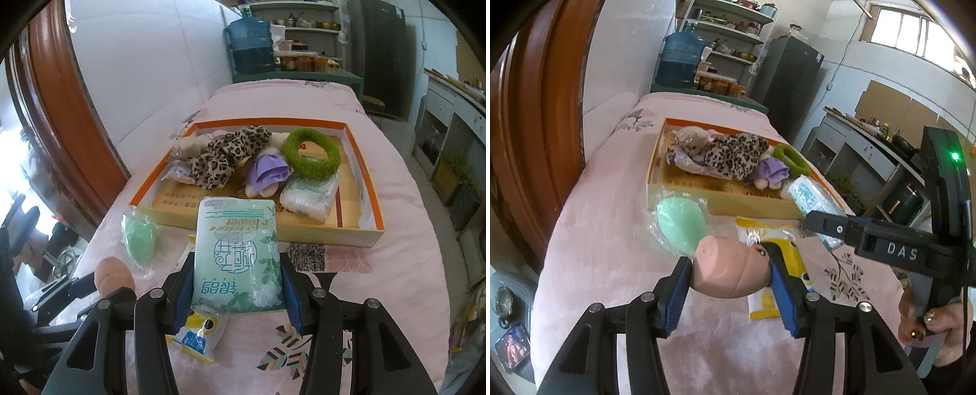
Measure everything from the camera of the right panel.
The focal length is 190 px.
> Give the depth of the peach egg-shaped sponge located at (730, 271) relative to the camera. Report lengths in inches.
3.7 inches
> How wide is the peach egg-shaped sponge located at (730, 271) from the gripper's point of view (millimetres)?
46 millimetres
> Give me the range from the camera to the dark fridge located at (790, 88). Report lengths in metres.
1.856 metres
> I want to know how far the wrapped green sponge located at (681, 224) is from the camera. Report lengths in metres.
0.149 metres
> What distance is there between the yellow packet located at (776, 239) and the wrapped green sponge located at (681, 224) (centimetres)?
10.3 centimetres
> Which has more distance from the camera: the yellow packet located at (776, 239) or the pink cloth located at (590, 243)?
the yellow packet
